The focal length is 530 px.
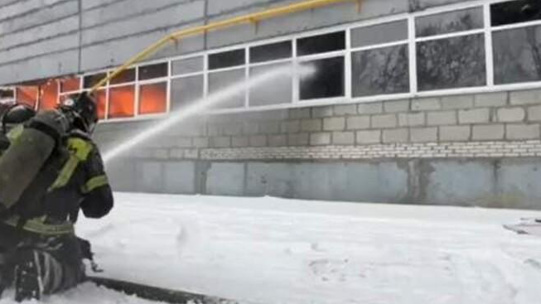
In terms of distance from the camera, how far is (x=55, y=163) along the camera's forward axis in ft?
11.2

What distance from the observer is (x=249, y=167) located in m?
11.4

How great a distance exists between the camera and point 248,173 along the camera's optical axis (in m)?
11.5

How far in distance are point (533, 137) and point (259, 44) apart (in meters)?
5.91

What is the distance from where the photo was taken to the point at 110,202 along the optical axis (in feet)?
11.6

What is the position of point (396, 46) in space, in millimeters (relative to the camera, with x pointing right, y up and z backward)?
(2358, 1981, -9957)

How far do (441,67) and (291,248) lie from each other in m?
5.68

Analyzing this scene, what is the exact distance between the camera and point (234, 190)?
1167 centimetres

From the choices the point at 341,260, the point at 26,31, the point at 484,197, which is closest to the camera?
the point at 341,260

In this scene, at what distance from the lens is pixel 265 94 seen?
1152 centimetres

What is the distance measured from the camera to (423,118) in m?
9.43

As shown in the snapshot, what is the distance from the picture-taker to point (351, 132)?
10212mm

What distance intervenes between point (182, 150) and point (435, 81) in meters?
6.09

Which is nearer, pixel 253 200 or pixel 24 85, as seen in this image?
pixel 253 200

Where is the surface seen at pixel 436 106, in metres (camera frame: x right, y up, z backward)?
(2.89, 0.80, -9.33)

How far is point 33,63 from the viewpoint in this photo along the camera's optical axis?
16748mm

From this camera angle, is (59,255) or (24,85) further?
(24,85)

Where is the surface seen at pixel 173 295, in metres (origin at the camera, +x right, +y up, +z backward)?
(-0.64, -0.95, -3.53)

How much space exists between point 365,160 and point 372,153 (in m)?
0.17

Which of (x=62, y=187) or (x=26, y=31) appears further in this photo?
(x=26, y=31)

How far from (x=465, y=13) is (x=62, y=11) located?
12039 mm

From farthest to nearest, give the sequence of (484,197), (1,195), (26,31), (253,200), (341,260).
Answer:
(26,31) > (253,200) > (484,197) > (341,260) > (1,195)

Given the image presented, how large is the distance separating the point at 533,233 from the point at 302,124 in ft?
18.2
